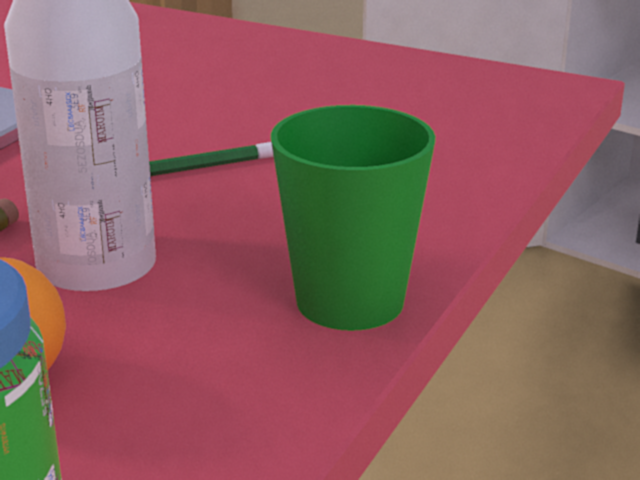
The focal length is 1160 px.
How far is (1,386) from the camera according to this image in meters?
0.316

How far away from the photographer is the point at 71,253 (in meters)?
0.581

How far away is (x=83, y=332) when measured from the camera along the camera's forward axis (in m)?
0.557

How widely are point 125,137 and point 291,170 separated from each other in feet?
0.309

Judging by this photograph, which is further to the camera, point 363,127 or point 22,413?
point 363,127

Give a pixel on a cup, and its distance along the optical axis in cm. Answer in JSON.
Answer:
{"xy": [351, 209], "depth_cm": 51.8}

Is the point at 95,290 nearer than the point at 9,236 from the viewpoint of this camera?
Yes

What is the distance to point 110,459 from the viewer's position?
0.473 metres

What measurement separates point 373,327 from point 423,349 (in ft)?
0.089

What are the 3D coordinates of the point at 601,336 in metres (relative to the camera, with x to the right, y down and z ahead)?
(0.412, 0.141, 1.700)

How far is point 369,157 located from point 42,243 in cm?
17.1

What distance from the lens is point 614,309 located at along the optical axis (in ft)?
5.796

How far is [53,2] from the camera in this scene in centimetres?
52.8

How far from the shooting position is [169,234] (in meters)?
0.645

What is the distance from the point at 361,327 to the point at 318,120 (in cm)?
10.3

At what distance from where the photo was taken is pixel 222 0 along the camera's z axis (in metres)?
2.706

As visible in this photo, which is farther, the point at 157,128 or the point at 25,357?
the point at 157,128

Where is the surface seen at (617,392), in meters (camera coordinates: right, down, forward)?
(0.404, 0.207, 1.578)
